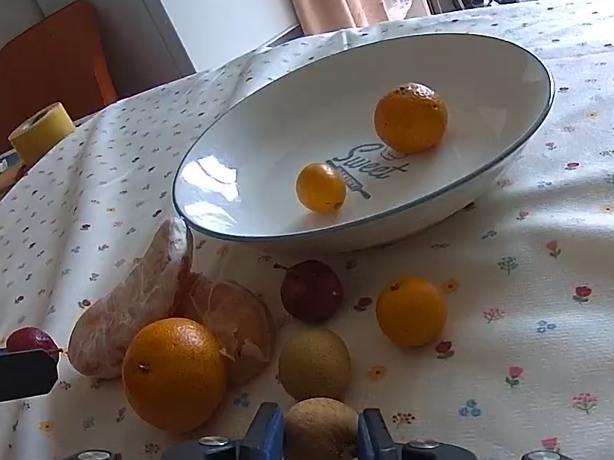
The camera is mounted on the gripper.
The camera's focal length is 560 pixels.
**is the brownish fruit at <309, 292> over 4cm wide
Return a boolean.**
false

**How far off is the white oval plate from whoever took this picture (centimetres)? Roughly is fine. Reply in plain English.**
The image puts the white oval plate at a depth of 32cm.

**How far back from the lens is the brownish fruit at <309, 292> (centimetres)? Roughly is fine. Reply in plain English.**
The brownish fruit at <309, 292> sits 23cm from the camera.

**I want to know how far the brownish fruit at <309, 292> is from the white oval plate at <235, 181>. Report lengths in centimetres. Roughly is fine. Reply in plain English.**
Between the brownish fruit at <309, 292> and the white oval plate at <235, 181>, the distance is 12cm.

